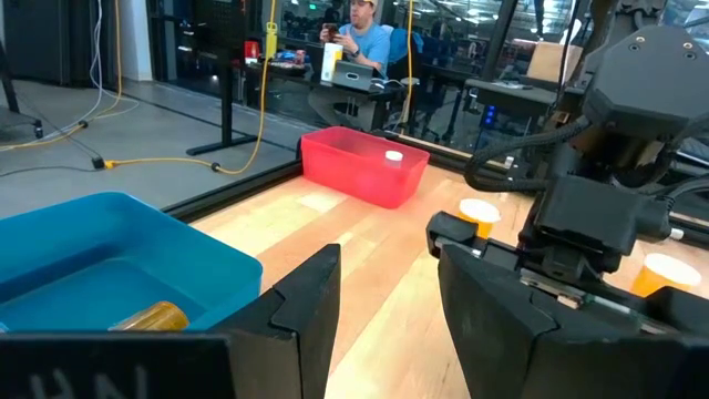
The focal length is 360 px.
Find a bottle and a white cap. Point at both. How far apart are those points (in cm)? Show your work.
Bottle: pixel (163, 317), depth ≈ 23.1 cm
White cap: pixel (476, 208), depth ≈ 42.8 cm
Difference across the image ≈ 27.7 cm
Depth difference = 42.8 - 23.1 = 19.7 cm
Total distance = sqrt(difference across the image^2 + depth difference^2) = sqrt(27.7^2 + 19.7^2) = 34.0 cm
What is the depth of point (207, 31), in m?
2.381
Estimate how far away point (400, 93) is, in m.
2.563
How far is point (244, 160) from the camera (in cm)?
286.0
